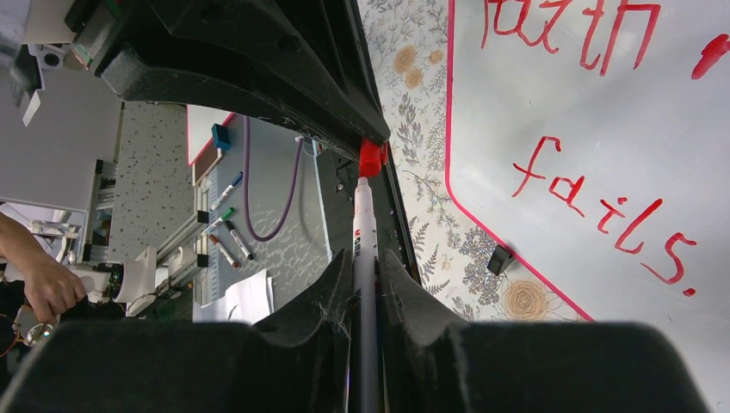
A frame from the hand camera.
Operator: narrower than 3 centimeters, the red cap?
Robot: Yep
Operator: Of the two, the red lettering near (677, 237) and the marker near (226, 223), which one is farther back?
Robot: Comparing the red lettering near (677, 237) with the marker near (226, 223), the object at greater depth is the marker.
